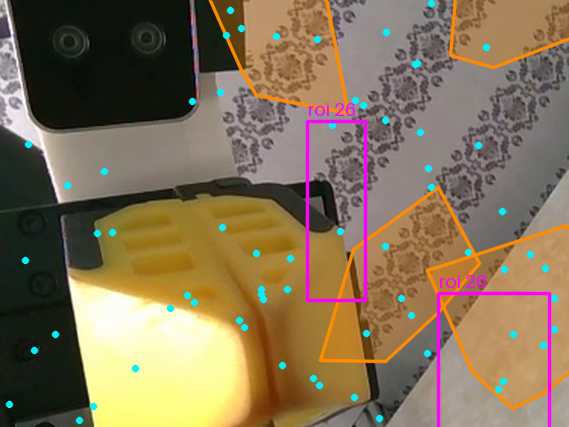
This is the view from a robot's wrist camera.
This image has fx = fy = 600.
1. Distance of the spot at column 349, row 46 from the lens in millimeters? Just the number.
729
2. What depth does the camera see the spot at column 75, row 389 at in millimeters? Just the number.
155
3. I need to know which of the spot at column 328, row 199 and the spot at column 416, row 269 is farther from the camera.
spot at column 416, row 269
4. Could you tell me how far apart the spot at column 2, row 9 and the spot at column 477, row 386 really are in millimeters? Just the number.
659
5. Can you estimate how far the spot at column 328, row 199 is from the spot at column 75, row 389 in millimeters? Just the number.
88
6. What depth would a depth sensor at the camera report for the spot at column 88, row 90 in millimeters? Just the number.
151
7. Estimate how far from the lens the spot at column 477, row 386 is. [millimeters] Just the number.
616
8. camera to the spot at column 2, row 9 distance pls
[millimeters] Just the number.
678
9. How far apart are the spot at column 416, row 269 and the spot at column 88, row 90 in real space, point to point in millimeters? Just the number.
679
